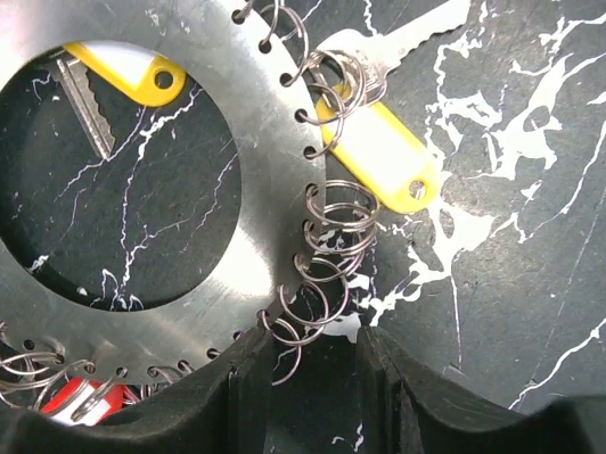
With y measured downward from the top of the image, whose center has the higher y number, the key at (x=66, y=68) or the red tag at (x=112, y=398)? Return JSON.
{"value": "the red tag"}
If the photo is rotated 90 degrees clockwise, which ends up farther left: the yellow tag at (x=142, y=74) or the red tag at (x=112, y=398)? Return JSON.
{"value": "the red tag"}
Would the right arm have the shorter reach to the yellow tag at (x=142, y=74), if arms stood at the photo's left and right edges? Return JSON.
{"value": "no"}
